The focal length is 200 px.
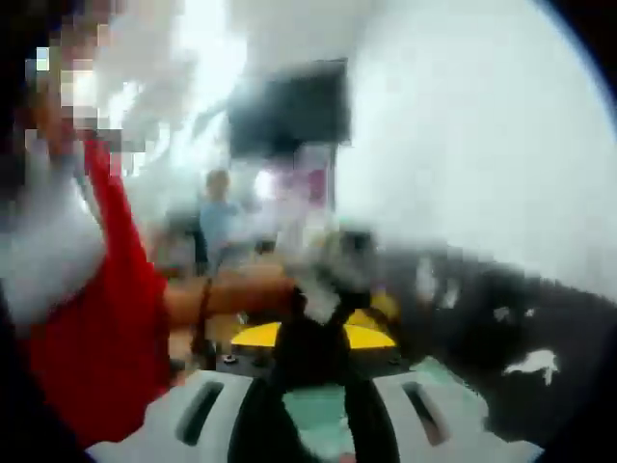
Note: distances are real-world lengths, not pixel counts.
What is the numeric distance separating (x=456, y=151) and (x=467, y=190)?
15.8 cm

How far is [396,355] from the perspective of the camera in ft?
0.238

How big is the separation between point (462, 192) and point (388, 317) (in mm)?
584

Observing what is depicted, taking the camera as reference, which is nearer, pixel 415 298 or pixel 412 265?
pixel 415 298

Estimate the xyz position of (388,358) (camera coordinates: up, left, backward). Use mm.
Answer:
(-55, -34, -72)

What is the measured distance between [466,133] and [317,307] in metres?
0.778

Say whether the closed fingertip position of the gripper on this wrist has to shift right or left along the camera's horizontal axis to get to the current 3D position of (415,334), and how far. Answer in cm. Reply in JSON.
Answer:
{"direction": "right", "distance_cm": 16.6}

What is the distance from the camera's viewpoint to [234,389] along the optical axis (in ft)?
0.161

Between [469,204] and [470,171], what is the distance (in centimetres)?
12.2

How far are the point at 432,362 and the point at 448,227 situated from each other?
2.235 ft

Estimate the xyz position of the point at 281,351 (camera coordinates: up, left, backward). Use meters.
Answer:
(-0.060, 0.015, -0.090)

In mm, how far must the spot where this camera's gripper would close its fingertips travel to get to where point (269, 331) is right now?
42

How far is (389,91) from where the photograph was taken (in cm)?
91.1

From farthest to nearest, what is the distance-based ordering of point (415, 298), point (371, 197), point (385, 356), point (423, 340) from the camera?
point (371, 197) → point (415, 298) → point (423, 340) → point (385, 356)

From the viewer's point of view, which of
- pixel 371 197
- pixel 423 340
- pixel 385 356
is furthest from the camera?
pixel 371 197

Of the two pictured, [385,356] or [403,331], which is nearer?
[385,356]

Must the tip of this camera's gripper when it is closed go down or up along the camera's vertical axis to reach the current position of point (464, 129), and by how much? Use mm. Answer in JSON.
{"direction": "up", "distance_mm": 438}

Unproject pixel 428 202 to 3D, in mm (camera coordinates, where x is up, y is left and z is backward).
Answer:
(142, -548, -819)

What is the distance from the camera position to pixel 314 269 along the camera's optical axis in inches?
10.42

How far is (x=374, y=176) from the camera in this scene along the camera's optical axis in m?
1.292

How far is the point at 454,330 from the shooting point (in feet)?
0.819

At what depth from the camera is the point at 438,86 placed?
563mm

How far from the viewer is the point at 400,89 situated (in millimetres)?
818

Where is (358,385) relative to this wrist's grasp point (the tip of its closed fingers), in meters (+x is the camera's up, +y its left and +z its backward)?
(-0.005, -0.008, 0.066)

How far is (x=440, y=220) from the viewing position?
752 millimetres

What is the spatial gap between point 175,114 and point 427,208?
270.3 centimetres

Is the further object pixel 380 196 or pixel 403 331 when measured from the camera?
pixel 380 196
